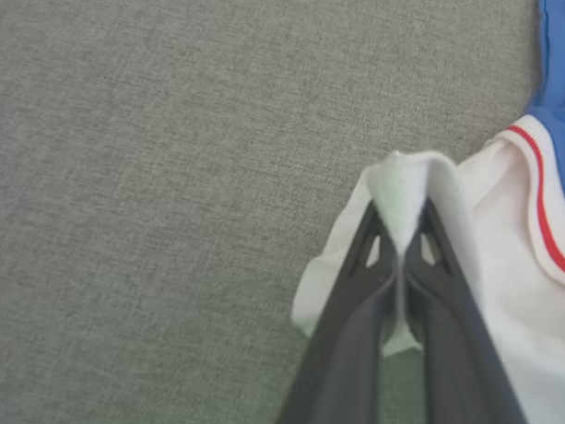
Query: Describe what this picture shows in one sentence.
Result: A dark gripper pinches part of a white cloth item with red and blue parts, over a grey woven surface.
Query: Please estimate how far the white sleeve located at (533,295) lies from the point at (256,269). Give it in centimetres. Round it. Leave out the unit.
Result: 8
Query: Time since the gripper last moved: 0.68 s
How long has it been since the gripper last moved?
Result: 0.68 s
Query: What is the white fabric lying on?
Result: It is lying on a grey woven surface.
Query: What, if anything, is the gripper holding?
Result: It is pinching a fold of white fabric.
